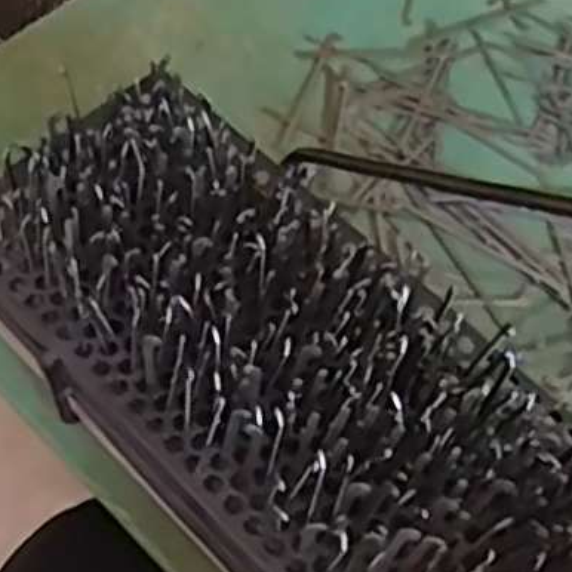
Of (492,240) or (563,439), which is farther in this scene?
(492,240)

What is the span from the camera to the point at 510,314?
527mm

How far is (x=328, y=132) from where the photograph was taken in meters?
0.586

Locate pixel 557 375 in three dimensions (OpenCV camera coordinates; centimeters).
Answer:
(14.6, 4.8, 50.9)

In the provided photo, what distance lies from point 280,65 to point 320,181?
10.6 cm

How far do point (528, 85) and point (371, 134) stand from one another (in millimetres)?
115

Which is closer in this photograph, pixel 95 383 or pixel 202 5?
pixel 95 383

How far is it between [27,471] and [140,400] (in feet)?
2.400

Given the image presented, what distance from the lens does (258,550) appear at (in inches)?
14.91

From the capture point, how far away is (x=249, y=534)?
38.2 cm

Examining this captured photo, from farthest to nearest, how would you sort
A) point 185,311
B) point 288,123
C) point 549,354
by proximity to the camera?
1. point 288,123
2. point 549,354
3. point 185,311

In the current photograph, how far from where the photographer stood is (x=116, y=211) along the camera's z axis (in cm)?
40.4

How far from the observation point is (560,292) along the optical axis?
53.3 cm

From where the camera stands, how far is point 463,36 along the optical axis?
631mm

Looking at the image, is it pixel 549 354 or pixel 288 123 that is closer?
pixel 549 354

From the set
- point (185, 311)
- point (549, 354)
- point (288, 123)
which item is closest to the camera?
point (185, 311)

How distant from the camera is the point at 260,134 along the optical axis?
23.16 inches

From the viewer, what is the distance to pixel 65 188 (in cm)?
41.0

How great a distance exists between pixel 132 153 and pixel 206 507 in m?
0.158

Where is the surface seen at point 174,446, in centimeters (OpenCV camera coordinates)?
(-4.7, 6.7, 39.8)

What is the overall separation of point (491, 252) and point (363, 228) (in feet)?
0.247

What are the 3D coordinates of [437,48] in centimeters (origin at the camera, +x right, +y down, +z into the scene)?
(10.3, -16.1, 62.4)

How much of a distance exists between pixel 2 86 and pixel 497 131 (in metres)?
0.317
